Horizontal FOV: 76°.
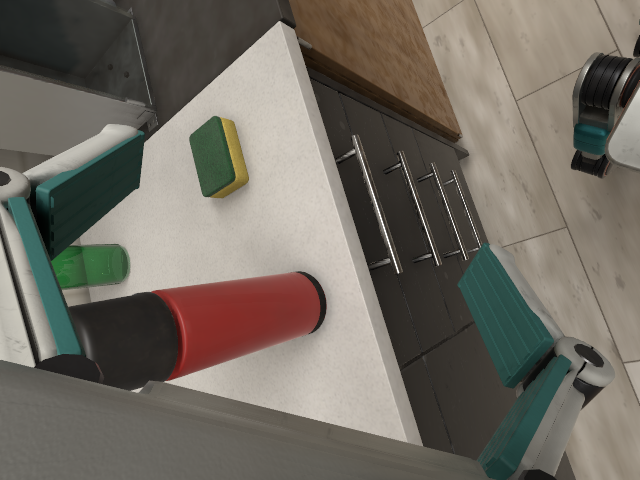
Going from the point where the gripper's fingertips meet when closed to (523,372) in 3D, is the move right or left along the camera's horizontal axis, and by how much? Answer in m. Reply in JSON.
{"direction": "right", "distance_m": 0.069}

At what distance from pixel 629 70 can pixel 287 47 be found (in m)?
0.532

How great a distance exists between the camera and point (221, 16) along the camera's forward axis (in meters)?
0.586

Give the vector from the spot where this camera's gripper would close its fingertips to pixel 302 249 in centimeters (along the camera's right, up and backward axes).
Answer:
(-1.9, -2.3, -32.1)

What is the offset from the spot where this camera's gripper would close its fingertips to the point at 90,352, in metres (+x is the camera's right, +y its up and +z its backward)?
(-0.148, -0.085, -0.094)

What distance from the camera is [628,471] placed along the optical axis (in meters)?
1.040

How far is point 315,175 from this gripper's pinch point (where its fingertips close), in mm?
314

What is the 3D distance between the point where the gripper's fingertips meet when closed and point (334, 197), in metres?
0.298

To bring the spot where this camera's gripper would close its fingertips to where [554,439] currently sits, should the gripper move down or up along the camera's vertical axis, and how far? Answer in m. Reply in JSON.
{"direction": "down", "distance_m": 0.060}

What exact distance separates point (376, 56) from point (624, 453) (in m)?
1.158

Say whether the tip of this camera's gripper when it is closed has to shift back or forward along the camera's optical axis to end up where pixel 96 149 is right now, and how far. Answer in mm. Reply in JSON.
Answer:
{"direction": "back", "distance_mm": 41}

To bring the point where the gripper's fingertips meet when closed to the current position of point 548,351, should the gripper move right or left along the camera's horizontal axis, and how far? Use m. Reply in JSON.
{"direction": "right", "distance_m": 0.077}

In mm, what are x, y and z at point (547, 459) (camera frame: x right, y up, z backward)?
(52, -50, -93)

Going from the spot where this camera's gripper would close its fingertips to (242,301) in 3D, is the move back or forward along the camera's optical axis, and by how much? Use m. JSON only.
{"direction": "forward", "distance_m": 0.202}

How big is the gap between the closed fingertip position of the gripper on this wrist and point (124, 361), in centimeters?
19.7

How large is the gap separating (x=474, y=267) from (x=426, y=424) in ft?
1.423

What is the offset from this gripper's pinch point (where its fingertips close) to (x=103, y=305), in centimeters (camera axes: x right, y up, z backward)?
(-15.5, -5.9, -12.2)

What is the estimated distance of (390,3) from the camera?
1039mm

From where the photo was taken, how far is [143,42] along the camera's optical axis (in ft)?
2.322

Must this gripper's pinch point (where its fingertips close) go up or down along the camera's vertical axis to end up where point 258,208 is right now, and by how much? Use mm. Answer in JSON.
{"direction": "up", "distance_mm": 30}
